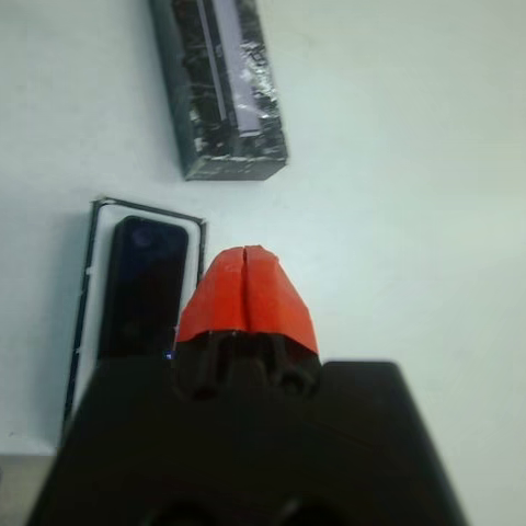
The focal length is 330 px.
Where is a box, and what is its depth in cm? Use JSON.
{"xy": [221, 90], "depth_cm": 16.3}
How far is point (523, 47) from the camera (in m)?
0.44
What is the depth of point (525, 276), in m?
0.34
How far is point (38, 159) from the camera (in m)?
0.14
